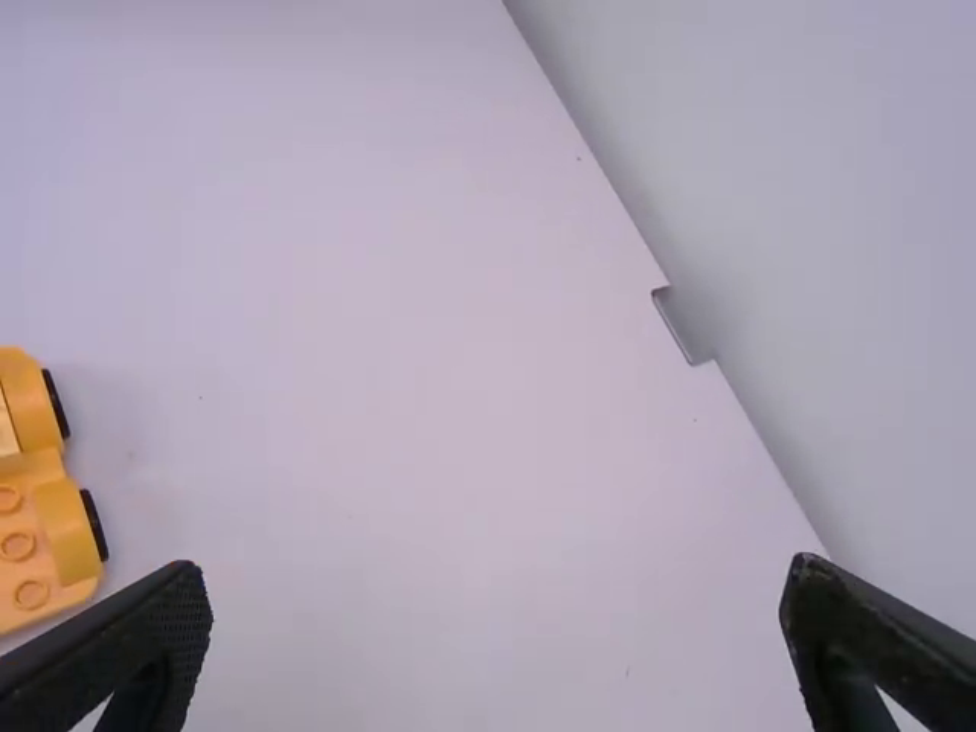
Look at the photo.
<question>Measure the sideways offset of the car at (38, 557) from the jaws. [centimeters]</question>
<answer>14.6 left</answer>
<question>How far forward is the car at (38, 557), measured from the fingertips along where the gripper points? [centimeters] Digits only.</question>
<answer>7.5</answer>
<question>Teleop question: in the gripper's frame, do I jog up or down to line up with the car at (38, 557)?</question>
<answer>down</answer>
